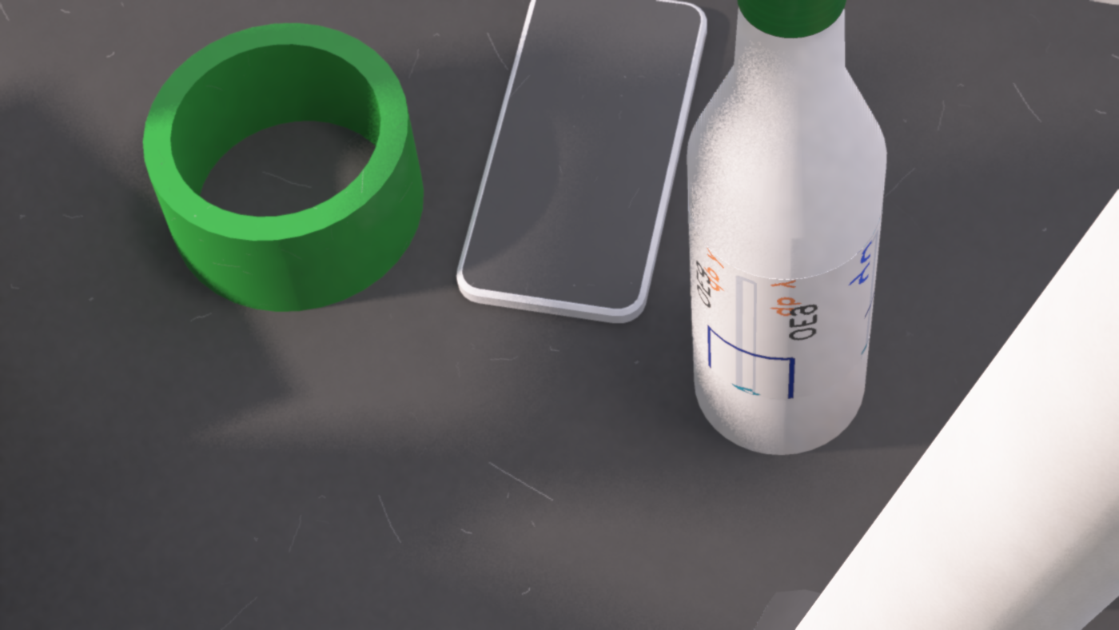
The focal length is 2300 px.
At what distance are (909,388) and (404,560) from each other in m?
0.186

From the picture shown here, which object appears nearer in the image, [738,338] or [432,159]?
[738,338]

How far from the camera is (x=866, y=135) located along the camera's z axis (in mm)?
673

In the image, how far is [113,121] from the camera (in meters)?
0.889

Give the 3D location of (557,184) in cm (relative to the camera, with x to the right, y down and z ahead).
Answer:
(-0.1, -4.8, 85.0)

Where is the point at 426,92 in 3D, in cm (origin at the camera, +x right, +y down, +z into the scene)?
(-5.1, -8.6, 88.6)

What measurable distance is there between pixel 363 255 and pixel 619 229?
3.70 inches

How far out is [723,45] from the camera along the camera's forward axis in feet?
2.914

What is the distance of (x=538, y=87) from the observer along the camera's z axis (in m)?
0.874

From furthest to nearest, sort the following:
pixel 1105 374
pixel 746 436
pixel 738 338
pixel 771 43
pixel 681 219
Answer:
1. pixel 681 219
2. pixel 746 436
3. pixel 738 338
4. pixel 771 43
5. pixel 1105 374

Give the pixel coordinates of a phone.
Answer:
(584,158)

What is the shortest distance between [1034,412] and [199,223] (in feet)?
1.514

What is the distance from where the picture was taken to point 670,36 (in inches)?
34.73

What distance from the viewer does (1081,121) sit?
0.859 m

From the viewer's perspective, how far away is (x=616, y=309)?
0.821m

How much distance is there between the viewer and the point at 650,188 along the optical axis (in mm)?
846

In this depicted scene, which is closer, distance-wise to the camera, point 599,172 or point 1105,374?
point 1105,374

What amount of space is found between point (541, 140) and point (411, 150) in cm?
5.7
